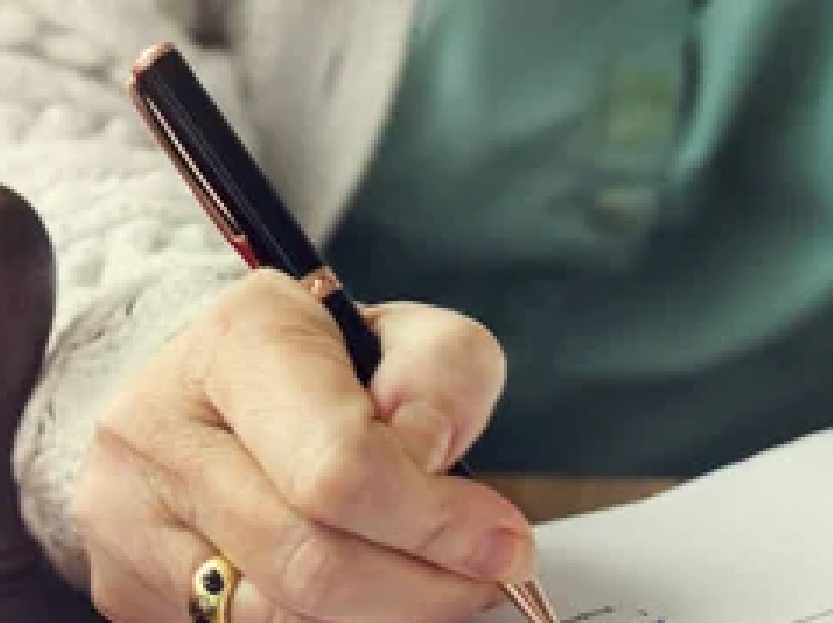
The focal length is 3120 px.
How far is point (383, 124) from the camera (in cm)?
73.3
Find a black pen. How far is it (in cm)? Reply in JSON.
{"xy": [260, 225], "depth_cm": 57.3}
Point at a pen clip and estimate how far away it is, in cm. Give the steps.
Position in the image: (194, 176)
Edges: (131, 78), (257, 267)
Span in the image = √((257 - 131)² + (267 - 78)²) = 227 px
True span ≈ 4.2 cm
Depth = focal length · true span / span in the image = 3120 · 4.2 / 227 = 57.7 cm
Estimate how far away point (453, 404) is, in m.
0.530
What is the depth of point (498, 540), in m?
0.527
